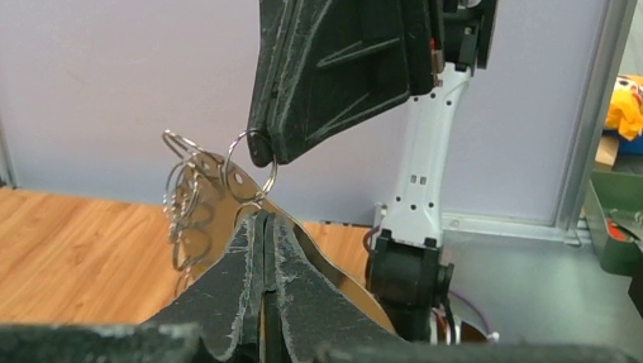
### Answer this for the image: the surface at (584,301) closer to the camera than the surface at (399,48)?
nope

### Between the surface at (528,132) and the surface at (584,301), what's the distance (mm)? A rough figure will do.
255

### closest to cam between the surface at (611,316) and the surface at (528,132)?
surface at (611,316)

### Please tell me the depth of the surface at (428,180) as seen from the camera. I need it in mm. A rough figure will do.
588

### Depth comparison between the surface at (32,130) and the surface at (424,118): which is farther?
surface at (32,130)

### What's the spatial distance between the surface at (611,316) and the surface at (424,118) (mm)? A rough figure will do.
381

